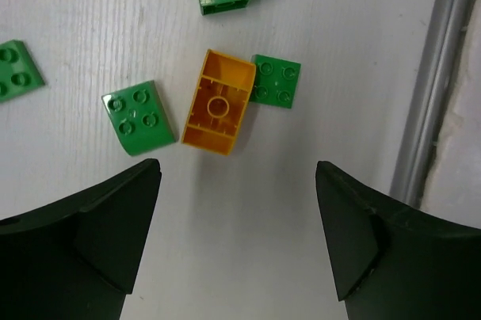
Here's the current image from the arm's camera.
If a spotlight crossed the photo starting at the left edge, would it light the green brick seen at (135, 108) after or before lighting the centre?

before

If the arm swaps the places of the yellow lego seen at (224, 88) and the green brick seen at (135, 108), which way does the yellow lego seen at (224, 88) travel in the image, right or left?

left

